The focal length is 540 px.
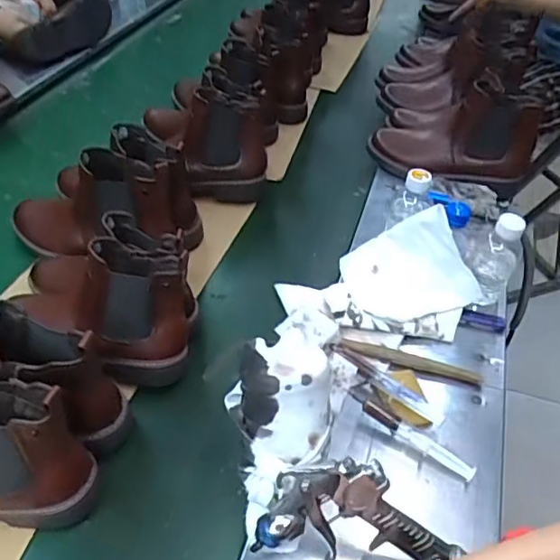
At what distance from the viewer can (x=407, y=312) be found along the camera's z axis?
0.747 metres

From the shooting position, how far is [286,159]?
1002mm

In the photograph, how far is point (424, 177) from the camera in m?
0.729

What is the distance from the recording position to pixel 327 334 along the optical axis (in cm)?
65.3

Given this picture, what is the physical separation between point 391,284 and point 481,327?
132 mm

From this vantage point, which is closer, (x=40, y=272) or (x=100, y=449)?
(x=100, y=449)

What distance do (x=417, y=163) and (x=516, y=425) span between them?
3.506 ft

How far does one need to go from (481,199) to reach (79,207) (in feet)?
2.080

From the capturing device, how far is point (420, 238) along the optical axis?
70.4 cm

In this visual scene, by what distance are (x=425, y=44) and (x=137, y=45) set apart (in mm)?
780

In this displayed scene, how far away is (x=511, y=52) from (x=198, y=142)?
0.646m

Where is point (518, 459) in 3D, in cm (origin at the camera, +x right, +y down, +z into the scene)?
(74.8, 56.1, 169.3)

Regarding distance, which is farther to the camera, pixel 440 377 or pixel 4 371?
pixel 440 377

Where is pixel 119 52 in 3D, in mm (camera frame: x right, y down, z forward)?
(-434, -616, 1465)

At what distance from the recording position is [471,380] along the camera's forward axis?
2.143 feet

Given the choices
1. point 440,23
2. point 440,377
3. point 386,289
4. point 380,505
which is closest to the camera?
point 380,505

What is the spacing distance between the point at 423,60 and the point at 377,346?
82.6 centimetres

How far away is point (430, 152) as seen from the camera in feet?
3.124

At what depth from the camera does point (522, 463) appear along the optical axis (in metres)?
1.699

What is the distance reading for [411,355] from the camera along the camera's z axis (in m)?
0.665

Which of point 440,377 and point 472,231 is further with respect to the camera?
point 472,231

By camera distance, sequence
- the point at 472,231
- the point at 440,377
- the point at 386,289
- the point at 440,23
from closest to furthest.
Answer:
the point at 440,377 → the point at 386,289 → the point at 472,231 → the point at 440,23

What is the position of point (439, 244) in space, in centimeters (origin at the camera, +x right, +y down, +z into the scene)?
(20.6, -4.6, 69.8)
